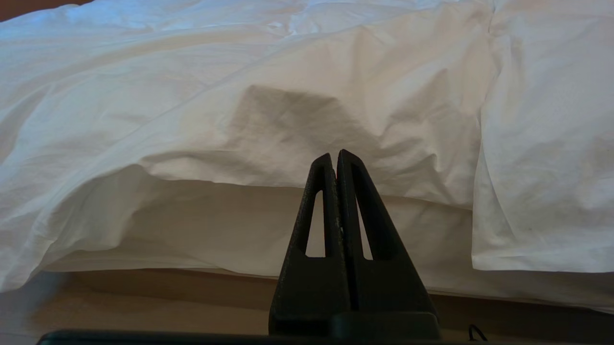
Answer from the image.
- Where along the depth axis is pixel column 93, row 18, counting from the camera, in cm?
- 66.9 cm
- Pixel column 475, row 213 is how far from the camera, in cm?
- 32.6 cm
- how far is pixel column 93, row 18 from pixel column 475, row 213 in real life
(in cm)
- 81.9 cm
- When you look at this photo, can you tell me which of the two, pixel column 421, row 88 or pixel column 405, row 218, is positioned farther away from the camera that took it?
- pixel column 405, row 218
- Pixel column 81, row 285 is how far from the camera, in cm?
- 76.1 cm
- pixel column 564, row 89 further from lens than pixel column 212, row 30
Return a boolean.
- false
